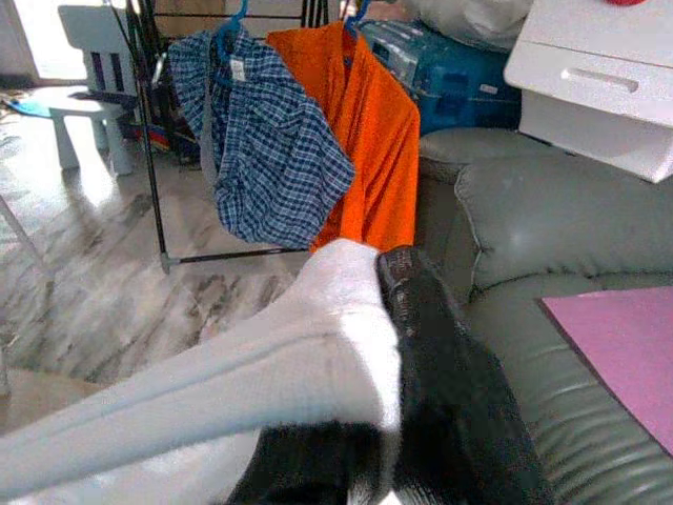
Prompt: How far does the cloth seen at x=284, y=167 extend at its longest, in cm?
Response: 39.8

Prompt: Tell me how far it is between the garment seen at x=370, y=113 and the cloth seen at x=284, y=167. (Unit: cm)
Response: 18.9

